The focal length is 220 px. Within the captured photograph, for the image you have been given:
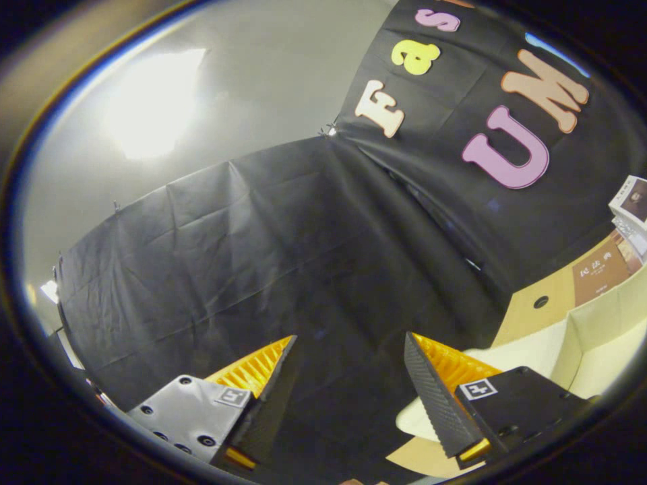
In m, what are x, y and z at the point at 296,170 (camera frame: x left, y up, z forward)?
(0.146, 0.414, 1.060)

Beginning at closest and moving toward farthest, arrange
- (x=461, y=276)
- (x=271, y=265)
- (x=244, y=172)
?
(x=271, y=265)
(x=461, y=276)
(x=244, y=172)

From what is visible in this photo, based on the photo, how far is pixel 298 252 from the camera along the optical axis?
774 millimetres

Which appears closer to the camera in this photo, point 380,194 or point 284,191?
point 284,191

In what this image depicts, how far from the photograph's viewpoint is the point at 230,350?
1.703 ft

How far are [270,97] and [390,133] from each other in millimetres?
839

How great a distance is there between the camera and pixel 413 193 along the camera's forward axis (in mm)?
1100

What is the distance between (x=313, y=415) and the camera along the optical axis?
0.445 meters

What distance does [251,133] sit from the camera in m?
1.289

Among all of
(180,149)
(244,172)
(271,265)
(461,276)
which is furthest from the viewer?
(180,149)

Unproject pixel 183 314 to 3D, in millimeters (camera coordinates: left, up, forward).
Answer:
(446, -247, 555)

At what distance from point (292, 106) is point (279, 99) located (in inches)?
4.70

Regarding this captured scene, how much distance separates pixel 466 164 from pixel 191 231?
1.201 metres

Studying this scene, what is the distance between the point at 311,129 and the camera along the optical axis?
1431 millimetres

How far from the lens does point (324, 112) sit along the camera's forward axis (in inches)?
52.54

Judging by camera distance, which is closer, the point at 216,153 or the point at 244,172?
the point at 244,172

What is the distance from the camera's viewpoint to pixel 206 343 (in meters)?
0.516

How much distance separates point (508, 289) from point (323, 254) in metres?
0.895

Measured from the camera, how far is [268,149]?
114.9 cm

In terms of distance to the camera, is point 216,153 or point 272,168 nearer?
point 272,168

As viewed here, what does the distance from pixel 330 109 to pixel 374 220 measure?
1081 millimetres

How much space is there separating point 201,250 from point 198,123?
3.483ft

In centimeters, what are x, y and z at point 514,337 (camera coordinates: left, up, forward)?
(-56.5, -33.1, 41.6)
